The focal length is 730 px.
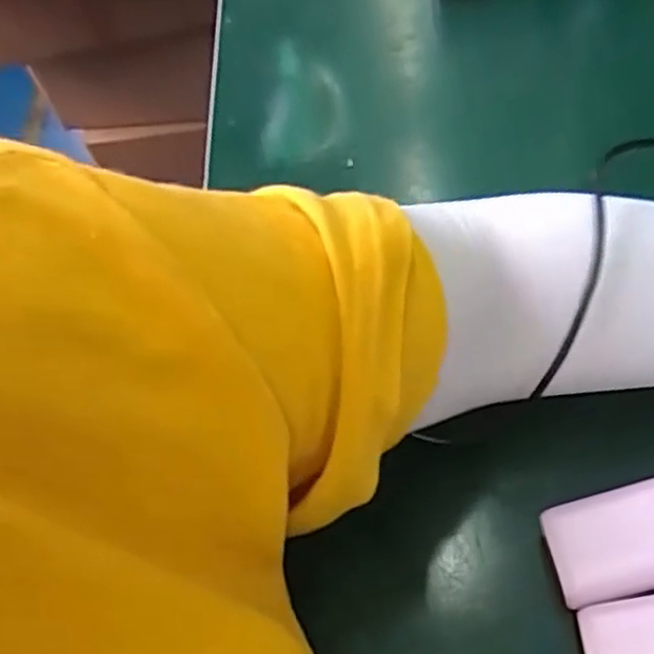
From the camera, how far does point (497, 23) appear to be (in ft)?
1.789

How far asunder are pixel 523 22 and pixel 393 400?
412 millimetres

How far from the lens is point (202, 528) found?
0.197 m

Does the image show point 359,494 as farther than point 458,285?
No

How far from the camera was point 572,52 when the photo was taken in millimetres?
549

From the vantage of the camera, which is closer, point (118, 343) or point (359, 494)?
point (118, 343)

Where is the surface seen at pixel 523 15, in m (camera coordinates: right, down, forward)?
(0.141, -0.210, 0.544)

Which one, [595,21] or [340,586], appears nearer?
[340,586]

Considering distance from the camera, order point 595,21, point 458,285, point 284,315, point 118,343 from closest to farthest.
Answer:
1. point 118,343
2. point 284,315
3. point 458,285
4. point 595,21

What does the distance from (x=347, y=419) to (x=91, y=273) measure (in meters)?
0.085

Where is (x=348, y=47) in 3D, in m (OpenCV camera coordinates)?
(0.019, -0.177, 0.529)

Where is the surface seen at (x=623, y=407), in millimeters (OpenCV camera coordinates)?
(134, 36, 313)

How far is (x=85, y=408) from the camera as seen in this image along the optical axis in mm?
178

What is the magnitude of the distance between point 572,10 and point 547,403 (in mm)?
345

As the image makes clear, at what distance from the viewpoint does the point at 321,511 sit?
0.866ft

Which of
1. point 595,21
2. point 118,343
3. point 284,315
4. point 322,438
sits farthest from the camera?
point 595,21

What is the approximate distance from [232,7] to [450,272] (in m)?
0.344

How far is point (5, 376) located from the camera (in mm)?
169

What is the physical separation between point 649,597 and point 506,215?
0.160m

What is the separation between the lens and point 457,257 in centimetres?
29.1

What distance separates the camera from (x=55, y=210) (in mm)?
186

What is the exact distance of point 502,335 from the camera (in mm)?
295

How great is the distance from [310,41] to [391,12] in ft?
0.189
